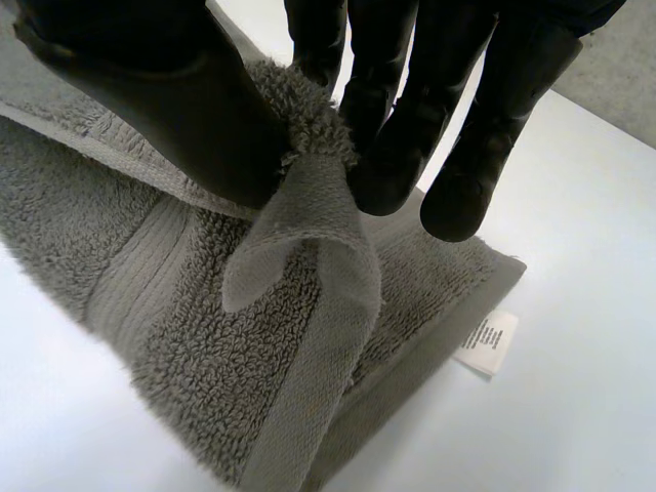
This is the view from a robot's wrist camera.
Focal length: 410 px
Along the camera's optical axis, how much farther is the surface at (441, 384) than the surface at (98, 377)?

3.3 centimetres

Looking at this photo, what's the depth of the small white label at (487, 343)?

22.6 centimetres

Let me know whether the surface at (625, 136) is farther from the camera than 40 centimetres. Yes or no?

yes

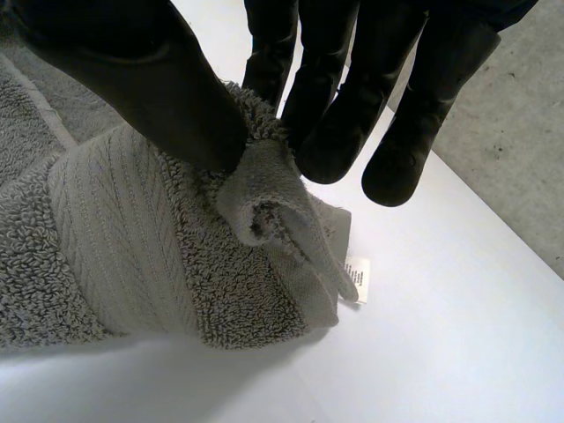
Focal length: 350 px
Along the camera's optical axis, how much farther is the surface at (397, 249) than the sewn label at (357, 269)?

4.8 centimetres

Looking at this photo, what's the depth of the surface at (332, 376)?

21.3 centimetres

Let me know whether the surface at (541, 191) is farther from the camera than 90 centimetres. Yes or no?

no

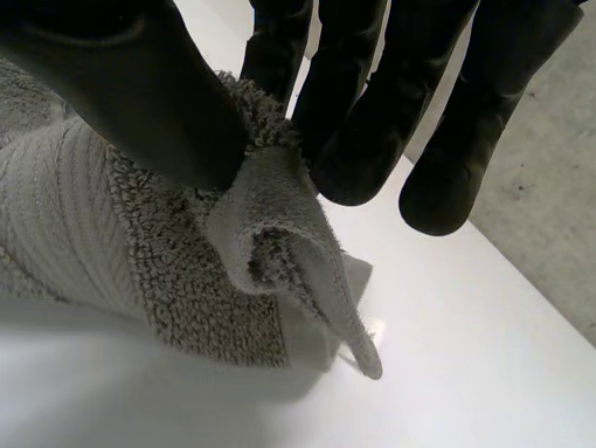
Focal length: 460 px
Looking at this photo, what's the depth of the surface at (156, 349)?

21.6 centimetres

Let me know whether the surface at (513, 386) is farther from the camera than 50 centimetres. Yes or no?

no

